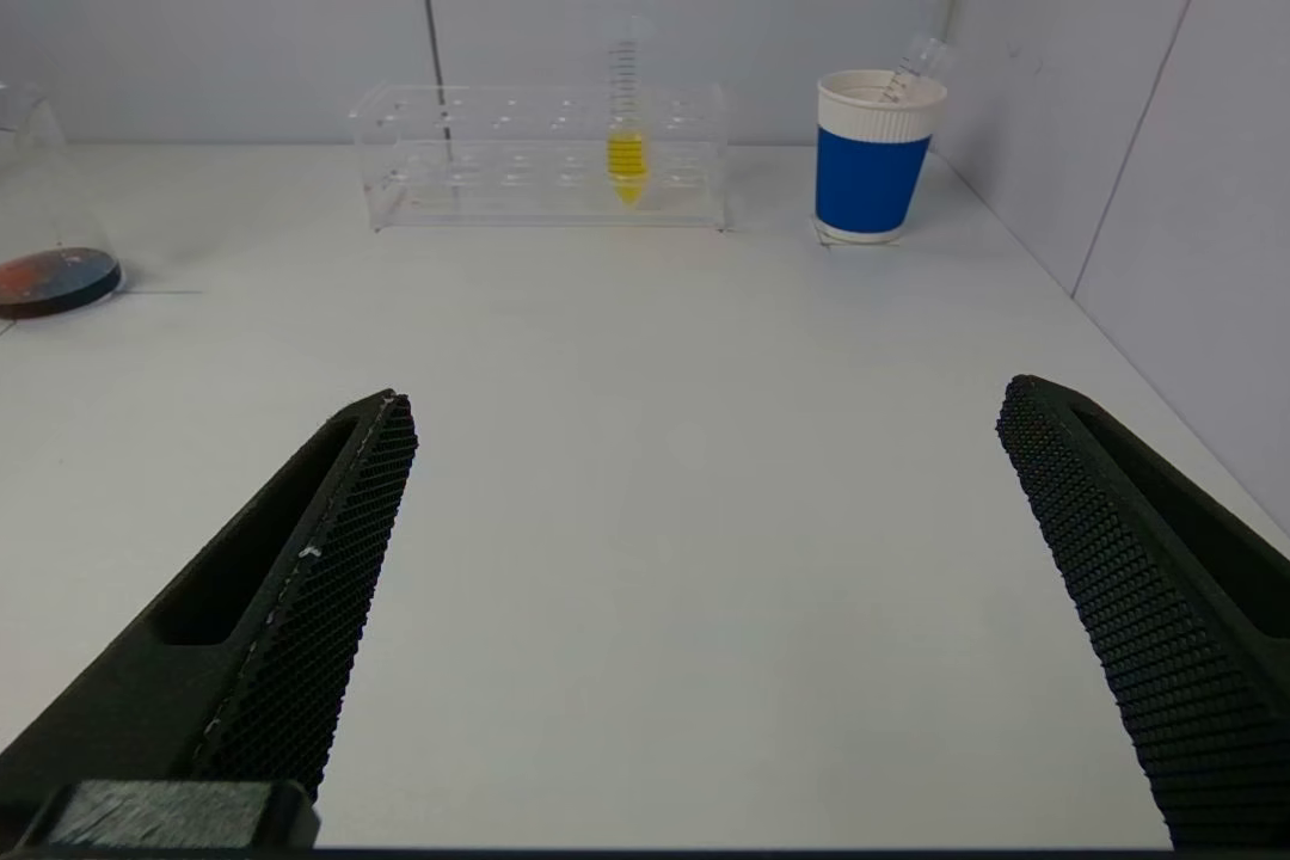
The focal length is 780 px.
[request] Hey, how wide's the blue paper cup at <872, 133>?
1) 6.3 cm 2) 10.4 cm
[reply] 1
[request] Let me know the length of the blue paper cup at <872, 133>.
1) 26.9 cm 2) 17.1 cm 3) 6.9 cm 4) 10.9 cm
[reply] 4
